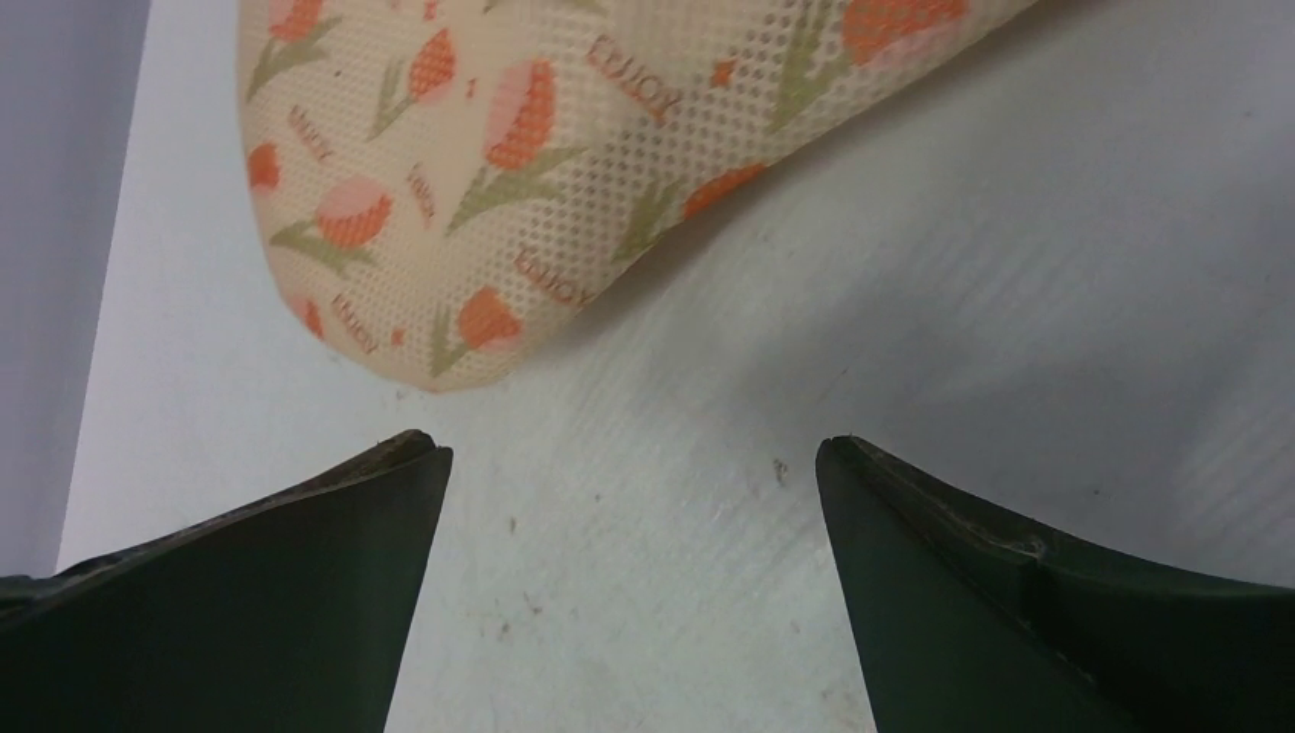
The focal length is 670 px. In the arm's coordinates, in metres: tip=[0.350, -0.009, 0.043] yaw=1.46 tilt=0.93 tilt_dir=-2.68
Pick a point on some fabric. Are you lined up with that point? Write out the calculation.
Fabric: at (487, 138)
Going straight down, the gripper lands at: (713, 418)
Offset right in the picture ≈ -0.038 m
Offset up in the picture ≈ 0.070 m
Picture right, in the arm's axes = (cos(yaw), sin(yaw)) = (cos(1.46), sin(1.46)) = (0.111, 0.994)
Picture up, in the arm's axes = (-sin(yaw), cos(yaw)) = (-0.994, 0.111)
Move = offset right · picture right + offset up · picture up = -0.038 · (0.111, 0.994) + 0.070 · (-0.994, 0.111) = (-0.074, -0.030) m
Target = tip + move = (0.350, -0.009) + (-0.074, -0.030) = (0.276, -0.039) m
Distance to move = √((-0.074)² + (-0.030)²) = 0.080 m
Lined up (within 0.02 m)? 0.080 ≥ 0.02, so no
